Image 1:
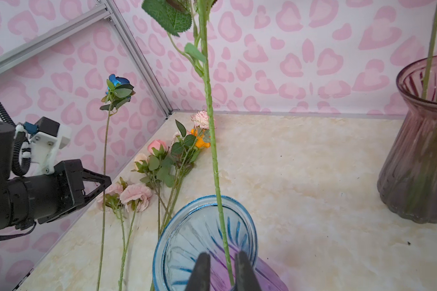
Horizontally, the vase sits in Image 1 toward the right.
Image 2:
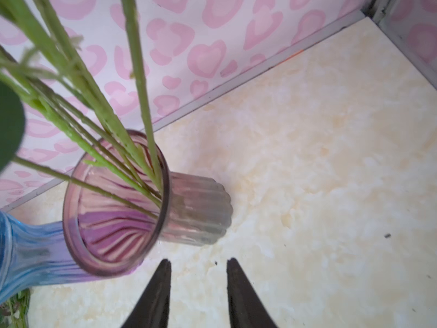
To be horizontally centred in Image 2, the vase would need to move right.
